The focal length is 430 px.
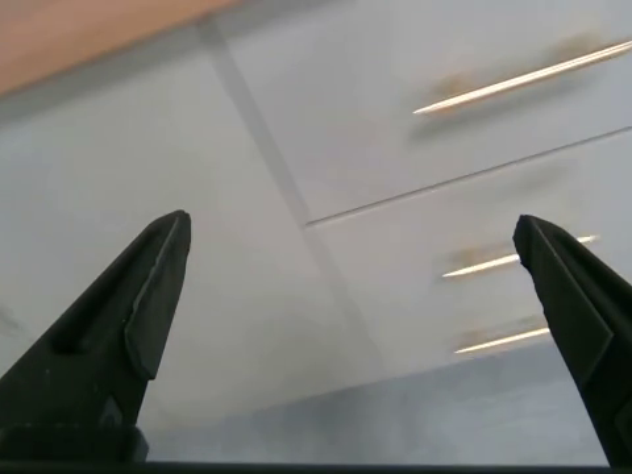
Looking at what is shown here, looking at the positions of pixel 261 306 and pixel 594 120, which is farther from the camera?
pixel 261 306

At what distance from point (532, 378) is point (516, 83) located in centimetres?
63.0

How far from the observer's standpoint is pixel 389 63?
1.032ft

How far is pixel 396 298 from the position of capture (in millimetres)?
546

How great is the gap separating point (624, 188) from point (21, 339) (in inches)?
27.81

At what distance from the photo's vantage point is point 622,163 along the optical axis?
1.385ft

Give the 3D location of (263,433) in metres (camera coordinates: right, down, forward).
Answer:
(-0.102, 0.392, 0.858)

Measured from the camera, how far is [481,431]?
29.69 inches

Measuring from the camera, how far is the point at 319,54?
11.93 inches

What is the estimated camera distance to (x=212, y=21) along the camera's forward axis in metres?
0.28

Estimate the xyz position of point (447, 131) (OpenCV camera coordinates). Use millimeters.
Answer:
(113, -91, 366)

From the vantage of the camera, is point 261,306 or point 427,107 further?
point 261,306

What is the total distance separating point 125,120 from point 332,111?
15.5 centimetres

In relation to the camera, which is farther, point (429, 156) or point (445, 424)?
point (445, 424)

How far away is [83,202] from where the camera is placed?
0.38 meters

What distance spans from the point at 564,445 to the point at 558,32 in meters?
0.68

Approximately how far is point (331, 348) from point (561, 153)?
38.8cm

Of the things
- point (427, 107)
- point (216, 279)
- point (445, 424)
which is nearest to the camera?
point (427, 107)

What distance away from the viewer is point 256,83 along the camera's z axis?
0.31 m

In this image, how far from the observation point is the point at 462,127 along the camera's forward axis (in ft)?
1.20

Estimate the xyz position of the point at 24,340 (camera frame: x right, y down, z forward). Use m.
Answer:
(-0.349, 0.124, 0.522)

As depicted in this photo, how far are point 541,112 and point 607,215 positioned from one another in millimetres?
197

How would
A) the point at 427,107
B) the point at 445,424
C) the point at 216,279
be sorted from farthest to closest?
the point at 445,424
the point at 216,279
the point at 427,107
